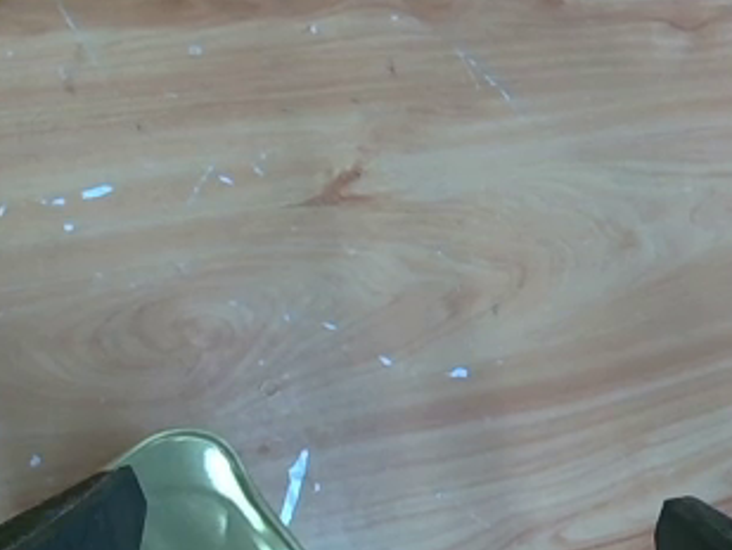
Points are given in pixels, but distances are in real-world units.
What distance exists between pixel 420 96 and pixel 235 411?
0.122 meters

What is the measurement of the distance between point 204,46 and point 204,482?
14.0 centimetres

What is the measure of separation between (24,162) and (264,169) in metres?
0.069

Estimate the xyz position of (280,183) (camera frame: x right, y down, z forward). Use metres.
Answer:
(-0.026, -0.028, 0.295)

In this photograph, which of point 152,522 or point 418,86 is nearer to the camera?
point 152,522

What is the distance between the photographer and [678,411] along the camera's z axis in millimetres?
333

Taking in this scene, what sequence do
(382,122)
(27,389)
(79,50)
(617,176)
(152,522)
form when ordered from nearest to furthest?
(152,522) < (27,389) < (79,50) < (382,122) < (617,176)

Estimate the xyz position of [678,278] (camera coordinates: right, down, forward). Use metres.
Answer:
(0.117, 0.002, 0.343)

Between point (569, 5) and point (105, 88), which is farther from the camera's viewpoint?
point (569, 5)

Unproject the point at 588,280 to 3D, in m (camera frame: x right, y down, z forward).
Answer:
(0.079, 0.002, 0.329)

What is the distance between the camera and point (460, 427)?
0.301 meters

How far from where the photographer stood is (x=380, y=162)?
0.308 metres

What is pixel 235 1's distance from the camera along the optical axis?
301 millimetres

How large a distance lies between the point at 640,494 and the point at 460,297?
97mm

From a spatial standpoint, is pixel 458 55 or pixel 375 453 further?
pixel 458 55

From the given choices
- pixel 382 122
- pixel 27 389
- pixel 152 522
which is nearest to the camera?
pixel 152 522

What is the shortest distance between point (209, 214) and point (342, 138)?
51 mm

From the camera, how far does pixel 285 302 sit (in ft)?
0.945

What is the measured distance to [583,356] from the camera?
323mm

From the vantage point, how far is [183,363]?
0.899 ft

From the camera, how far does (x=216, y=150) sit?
0.951 feet

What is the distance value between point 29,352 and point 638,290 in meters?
0.208

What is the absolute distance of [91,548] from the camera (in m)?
0.125
